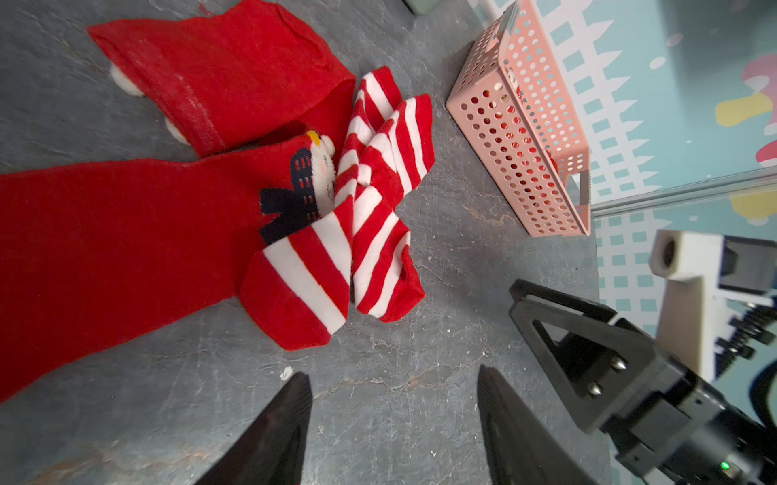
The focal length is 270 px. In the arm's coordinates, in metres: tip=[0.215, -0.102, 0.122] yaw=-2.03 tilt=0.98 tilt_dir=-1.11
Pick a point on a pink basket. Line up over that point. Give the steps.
Pink basket: at (519, 123)
Where the gripper would land: (278, 353)
Gap right in the picture ≈ 0.229 m
Gap up in the picture ≈ 0.225 m
Picture right, in the arm's axes = (cos(yaw), sin(yaw)) = (cos(-2.03), sin(-2.03)) = (-0.443, -0.896)
Picture up, in the arm's axes = (-sin(yaw), cos(yaw)) = (0.896, -0.443)
Move = gap right · picture right + gap up · picture up = 0.229 · (-0.443, -0.896) + 0.225 · (0.896, -0.443) = (0.100, -0.305) m
Goal = tip + move = (0.215, -0.102) + (0.100, -0.305) = (0.315, -0.407) m
Distance to move = √(0.100² + (-0.305)²) = 0.321 m
Already lined up (within 0.02 m)? 0.321 ≥ 0.02, so no
